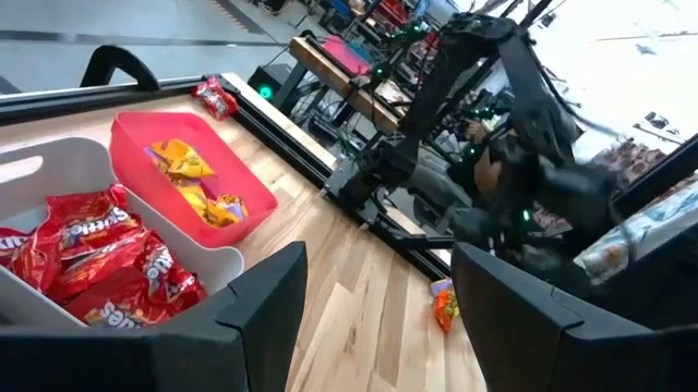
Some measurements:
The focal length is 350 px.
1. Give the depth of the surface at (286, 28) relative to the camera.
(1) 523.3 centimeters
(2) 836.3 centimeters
(1) 523.3 centimeters
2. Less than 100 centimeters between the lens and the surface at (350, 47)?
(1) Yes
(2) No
(2) No
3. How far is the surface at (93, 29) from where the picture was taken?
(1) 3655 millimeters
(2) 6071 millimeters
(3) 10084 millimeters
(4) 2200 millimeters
(4) 2200 millimeters
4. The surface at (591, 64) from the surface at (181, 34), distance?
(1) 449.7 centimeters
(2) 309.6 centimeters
(1) 449.7 centimeters
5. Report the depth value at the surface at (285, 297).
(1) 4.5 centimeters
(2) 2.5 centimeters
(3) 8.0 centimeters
(3) 8.0 centimeters
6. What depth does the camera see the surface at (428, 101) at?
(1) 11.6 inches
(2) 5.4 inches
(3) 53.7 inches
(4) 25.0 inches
(4) 25.0 inches
